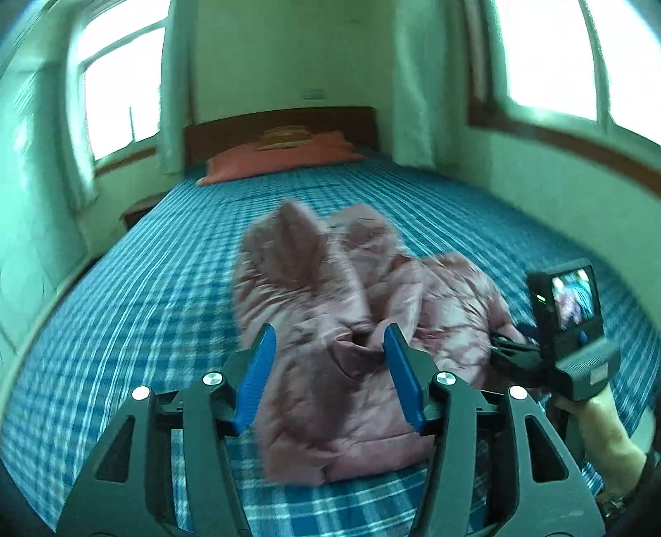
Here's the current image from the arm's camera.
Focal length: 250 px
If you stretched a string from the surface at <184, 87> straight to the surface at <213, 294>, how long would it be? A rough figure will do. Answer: Around 2.1 meters.
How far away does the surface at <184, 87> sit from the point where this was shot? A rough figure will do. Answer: Around 1.4 meters.
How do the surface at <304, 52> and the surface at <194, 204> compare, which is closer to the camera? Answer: The surface at <194, 204>.
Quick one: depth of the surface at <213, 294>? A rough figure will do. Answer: Around 0.4 meters.
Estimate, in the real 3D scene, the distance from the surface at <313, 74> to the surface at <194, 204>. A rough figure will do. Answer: Around 1.6 meters.
